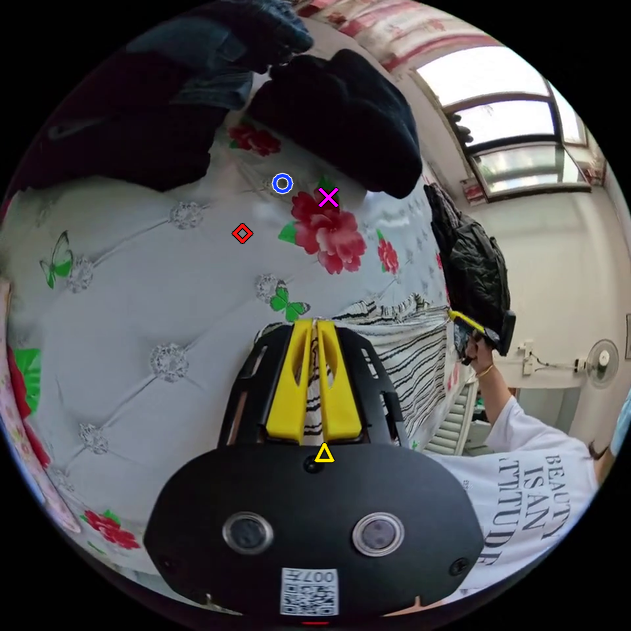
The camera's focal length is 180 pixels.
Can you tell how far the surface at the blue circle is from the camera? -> 210 mm
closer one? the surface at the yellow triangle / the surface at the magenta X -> the surface at the yellow triangle
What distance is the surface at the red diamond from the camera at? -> 176 mm
